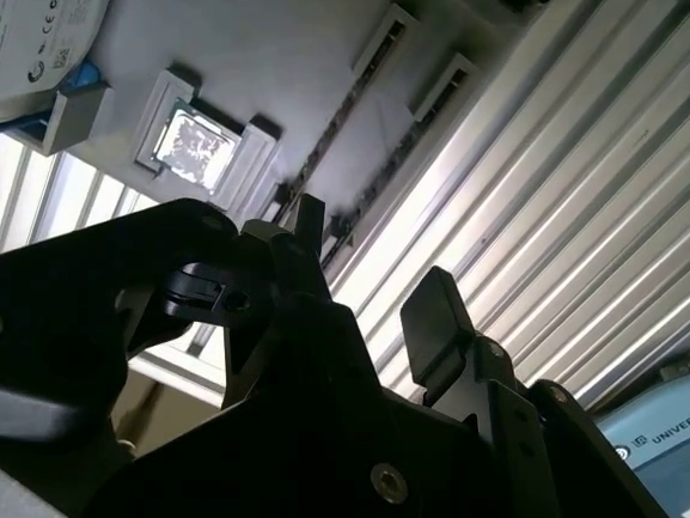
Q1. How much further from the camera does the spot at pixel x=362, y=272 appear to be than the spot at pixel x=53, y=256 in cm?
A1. about 22.4 centimetres

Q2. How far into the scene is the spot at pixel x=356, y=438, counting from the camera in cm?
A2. about 6.6 centimetres

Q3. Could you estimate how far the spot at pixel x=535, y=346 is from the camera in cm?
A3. about 32.7 centimetres

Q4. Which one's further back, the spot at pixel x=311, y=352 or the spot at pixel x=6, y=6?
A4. the spot at pixel x=6, y=6

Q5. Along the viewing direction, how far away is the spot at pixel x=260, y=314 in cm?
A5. about 10.6 centimetres

